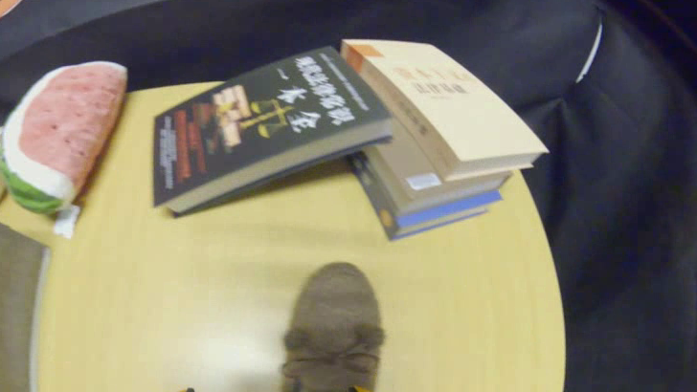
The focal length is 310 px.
Depth order question: does the pale wood-grain bench at x=193, y=294 come after the brown suede moccasin at x=327, y=359 going away from the camera? Yes.
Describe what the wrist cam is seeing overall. A light wood tabletop with a rounded edge holds several books, a plush that looks like a watermelon slice, and a brown shoe-like item. The books are grouped toward the far side, with some stacked and a dark-covered one leaning on the others. Dark fabric-like material surrounds much of the table.
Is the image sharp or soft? It's fairly soft, with blur that makes the smaller text on the covers hard to read.
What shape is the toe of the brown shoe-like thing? The toe is rounded.
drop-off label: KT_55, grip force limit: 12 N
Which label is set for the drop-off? The drop-off label is KT_55.
